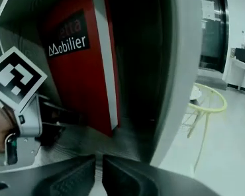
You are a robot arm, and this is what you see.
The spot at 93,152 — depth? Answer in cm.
I'd say 16.8 cm.

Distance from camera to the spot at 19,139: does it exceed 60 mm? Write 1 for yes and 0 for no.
1

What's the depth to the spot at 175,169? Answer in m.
Estimated at 0.141 m.

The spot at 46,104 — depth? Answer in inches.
About 4.5 in.

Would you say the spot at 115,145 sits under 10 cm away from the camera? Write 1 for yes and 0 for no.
0

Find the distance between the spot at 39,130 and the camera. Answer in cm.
The depth is 9.6 cm.

